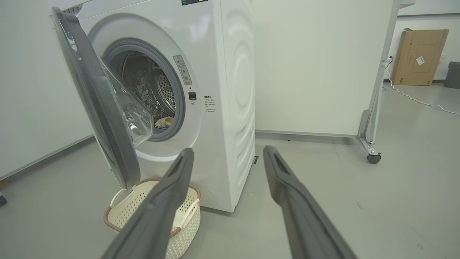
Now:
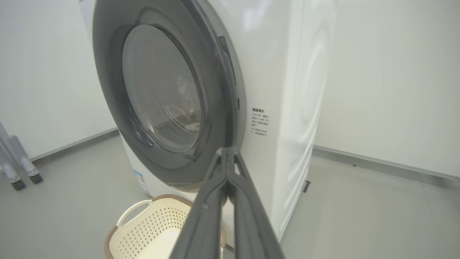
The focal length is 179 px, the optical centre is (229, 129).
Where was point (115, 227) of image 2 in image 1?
[109, 208]
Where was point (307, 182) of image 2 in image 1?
[256, 156]
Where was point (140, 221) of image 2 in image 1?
[130, 201]
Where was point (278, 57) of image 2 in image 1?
[213, 66]
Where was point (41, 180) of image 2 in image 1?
[5, 201]
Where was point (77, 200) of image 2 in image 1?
[54, 209]
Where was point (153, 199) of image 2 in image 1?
[136, 184]
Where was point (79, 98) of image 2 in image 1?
[33, 116]
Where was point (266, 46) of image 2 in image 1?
[206, 60]
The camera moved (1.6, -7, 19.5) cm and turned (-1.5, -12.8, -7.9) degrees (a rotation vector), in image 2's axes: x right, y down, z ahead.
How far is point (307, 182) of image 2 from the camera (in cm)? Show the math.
Match in image 1: (256, 156)
Lens distortion: small
Without the rotation = (256, 156) rotated by (1.5, 12.8, 7.9) degrees = (295, 159)
Disparity in y = 159 − 182 = -23 px
Pixels from centre = 159 − 129 = 30 px
Depth = (focal length × move down − pixels from centre × move ahead) / disparity = (179 × (-7) − 30 × 19.5) / (-23) = (-1253 − 585) / (-23) = -1838 / (-23) = 79.9 cm
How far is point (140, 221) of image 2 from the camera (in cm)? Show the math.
Match in image 1: (130, 201)
Lens distortion: small
Without the rotation = (130, 201) rotated by (1.5, 12.8, 7.9) degrees = (170, 179)
Disparity in y = 179 − 221 = -42 px
Pixels from centre = 179 − 129 = 50 px
Depth = (focal length × move down − pixels from centre × move ahead) / disparity = (179 × (-7) − 50 × 19.5) / (-42) = (-1253 − 975) / (-42) = -2228 / (-42) = 53.0 cm
